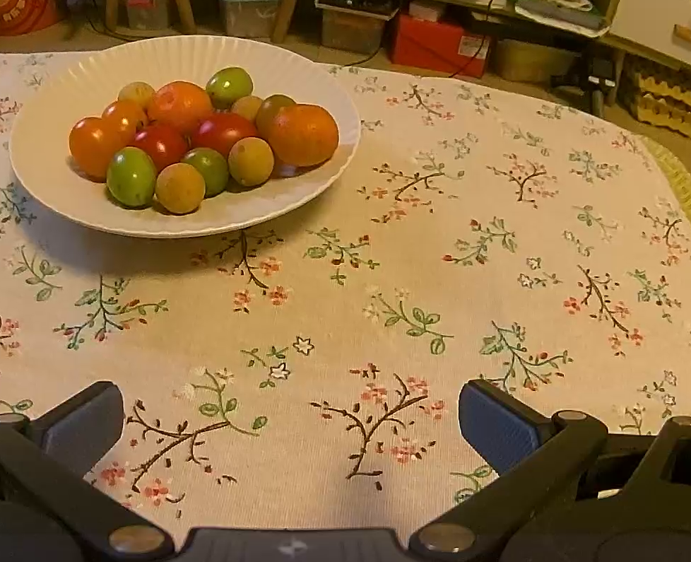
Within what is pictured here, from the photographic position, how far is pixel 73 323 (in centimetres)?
23.2

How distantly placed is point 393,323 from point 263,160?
0.108 metres

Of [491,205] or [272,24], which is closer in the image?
[491,205]

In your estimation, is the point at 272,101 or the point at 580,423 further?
the point at 272,101

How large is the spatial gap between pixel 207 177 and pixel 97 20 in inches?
48.91

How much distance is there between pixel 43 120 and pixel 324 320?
213 mm

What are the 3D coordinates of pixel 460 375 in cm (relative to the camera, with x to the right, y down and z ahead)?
(5.3, 4.3, 23.6)

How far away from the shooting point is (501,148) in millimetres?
371

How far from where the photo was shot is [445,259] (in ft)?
0.943

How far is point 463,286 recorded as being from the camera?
275 millimetres

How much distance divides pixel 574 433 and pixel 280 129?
229 millimetres

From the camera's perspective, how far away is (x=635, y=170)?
0.384 metres

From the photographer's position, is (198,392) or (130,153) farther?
(130,153)

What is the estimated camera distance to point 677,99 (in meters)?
1.152

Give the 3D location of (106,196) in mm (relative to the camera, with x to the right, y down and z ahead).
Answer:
(-128, -45, 261)

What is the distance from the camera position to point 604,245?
0.315m

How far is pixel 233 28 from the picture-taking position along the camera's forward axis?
3.809 ft
